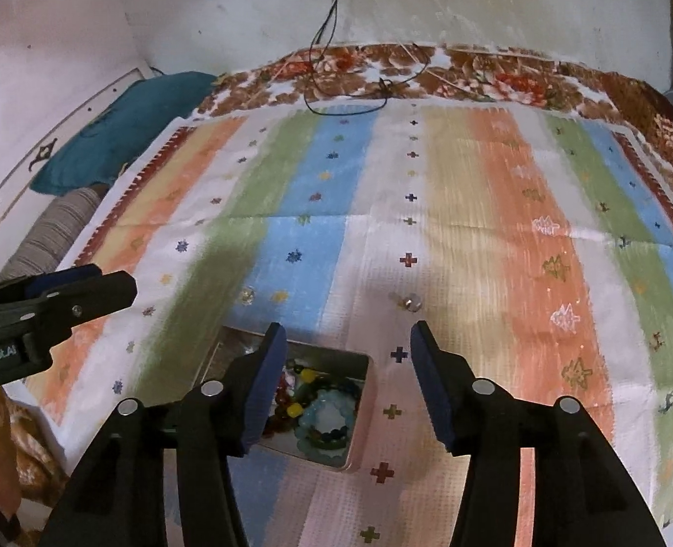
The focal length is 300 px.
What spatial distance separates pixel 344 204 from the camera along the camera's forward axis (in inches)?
16.66

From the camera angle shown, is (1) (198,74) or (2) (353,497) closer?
(2) (353,497)

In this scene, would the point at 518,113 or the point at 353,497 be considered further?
the point at 518,113

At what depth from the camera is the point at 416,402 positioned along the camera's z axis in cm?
24.9

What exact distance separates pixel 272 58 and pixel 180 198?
68.7cm

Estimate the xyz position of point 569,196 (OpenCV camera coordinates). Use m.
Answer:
(0.370, -0.118, 0.362)

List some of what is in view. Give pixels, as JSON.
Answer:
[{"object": "black cable", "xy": [385, 88]}]

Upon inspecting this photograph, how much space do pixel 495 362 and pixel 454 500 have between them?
0.451ft

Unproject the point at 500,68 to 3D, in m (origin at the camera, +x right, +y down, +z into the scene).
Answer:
(0.450, -0.566, 0.600)

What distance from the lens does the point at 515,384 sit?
0.235m

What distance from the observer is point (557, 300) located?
0.274 metres

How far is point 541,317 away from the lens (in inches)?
10.60

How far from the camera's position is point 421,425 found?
23.4 centimetres

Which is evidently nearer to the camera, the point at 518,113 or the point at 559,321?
the point at 559,321

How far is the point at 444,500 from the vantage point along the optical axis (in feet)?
0.606

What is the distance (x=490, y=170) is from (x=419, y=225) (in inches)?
7.21

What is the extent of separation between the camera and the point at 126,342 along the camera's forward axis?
33.4 centimetres

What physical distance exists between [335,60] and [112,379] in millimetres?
990
